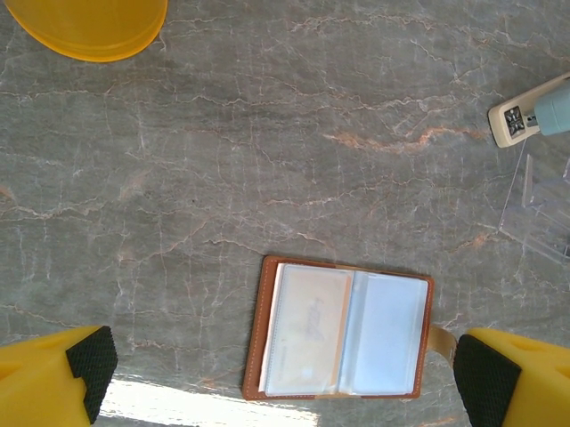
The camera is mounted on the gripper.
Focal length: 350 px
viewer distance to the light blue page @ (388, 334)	28.4 centimeters
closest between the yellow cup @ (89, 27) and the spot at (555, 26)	the yellow cup @ (89, 27)
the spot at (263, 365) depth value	25.0 centimeters
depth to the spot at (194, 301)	24.0 centimeters
